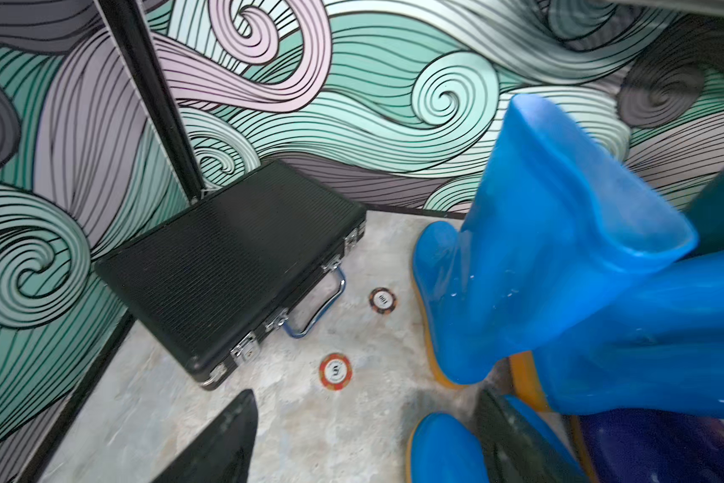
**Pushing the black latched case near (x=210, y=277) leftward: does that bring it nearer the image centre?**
No.

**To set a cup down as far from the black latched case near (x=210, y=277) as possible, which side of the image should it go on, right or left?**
Right.

